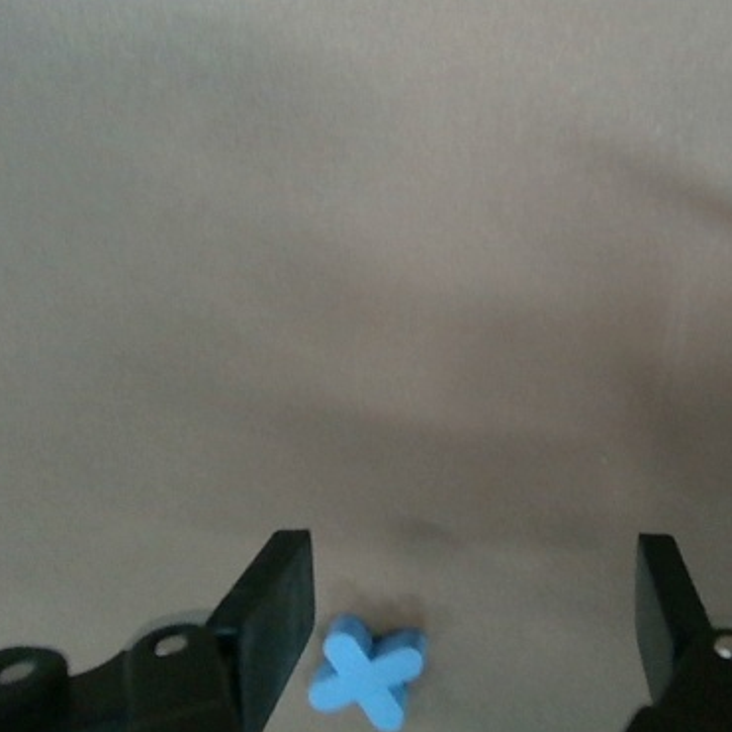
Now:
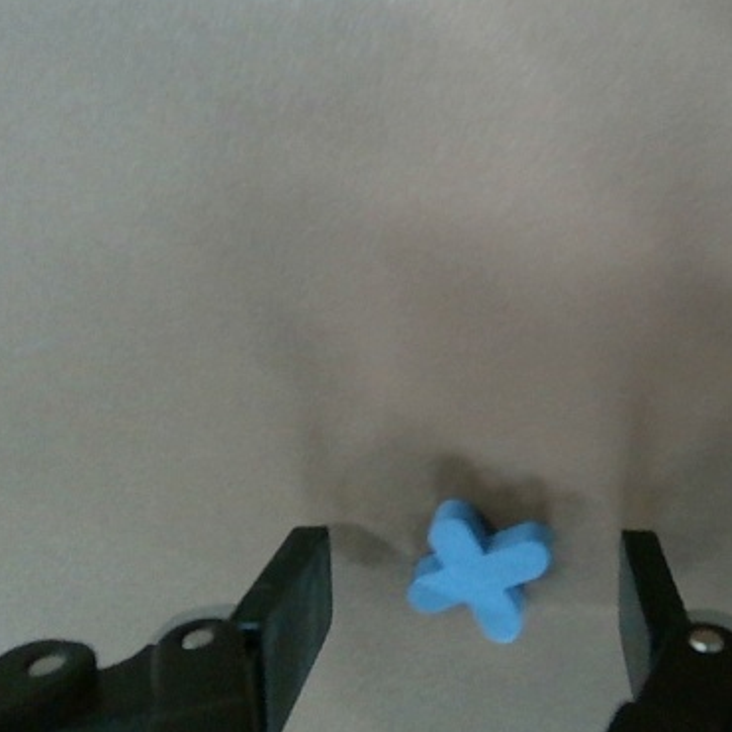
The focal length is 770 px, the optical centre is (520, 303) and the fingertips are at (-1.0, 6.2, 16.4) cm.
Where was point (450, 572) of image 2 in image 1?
[343, 676]
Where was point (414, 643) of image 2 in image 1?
out of view
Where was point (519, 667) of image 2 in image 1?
out of view
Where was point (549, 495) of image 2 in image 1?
[423, 607]
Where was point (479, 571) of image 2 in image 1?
[367, 674]
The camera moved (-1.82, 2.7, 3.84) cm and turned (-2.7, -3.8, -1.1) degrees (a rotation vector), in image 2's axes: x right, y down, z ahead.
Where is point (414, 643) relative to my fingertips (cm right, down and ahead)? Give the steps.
Match in image 1: out of view, so can't triangulate
Depth by eye ≈ 16.2 cm
Right of the camera = (x − centre x) × depth / focal length = (414 − 520) × 16.2 / 770 = -2.2 cm
Down from the camera = (y − centre y) × depth / focal length = (643 − 303) × 16.2 / 770 = 7.2 cm
Offset = (right, down, depth) − fingertips = (-2.2, 7.2, 16.2) − (-1.0, 6.2, 16.4) = (-1.2, 1.0, -0.2) cm
Between the fingers? yes
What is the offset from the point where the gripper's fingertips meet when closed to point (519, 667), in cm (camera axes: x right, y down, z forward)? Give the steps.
Match in image 1: out of view, so can't triangulate
Depth by eye ≈ 16.3 cm
Right of the camera = (x − centre x) × depth / focal length = (519 − 520) × 16.3 / 770 = 0.0 cm
Down from the camera = (y − centre y) × depth / focal length = (667 − 303) × 16.3 / 770 = 7.7 cm
Offset = (right, down, depth) − fingertips = (0.0, 7.7, 16.3) − (-1.0, 6.2, 16.4) = (1.0, 1.5, -0.1) cm
Between the fingers? maybe
